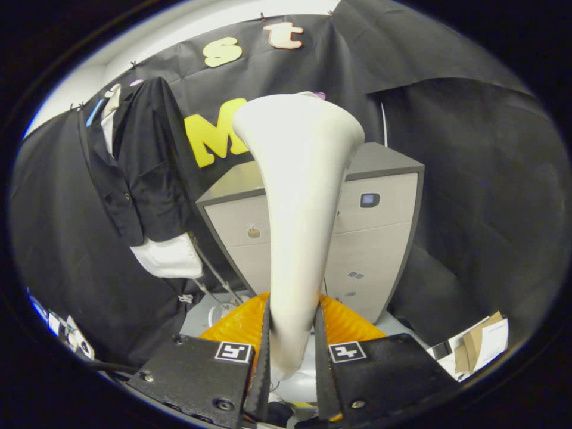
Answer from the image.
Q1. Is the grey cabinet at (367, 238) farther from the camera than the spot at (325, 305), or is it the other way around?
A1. the grey cabinet at (367, 238)

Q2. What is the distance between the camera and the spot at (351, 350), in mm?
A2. 58 mm

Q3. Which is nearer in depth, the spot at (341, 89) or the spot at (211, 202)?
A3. the spot at (211, 202)

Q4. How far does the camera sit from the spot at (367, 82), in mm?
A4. 461 mm

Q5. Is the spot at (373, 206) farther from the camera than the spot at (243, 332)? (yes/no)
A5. yes

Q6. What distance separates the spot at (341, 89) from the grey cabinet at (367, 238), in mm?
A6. 583 mm

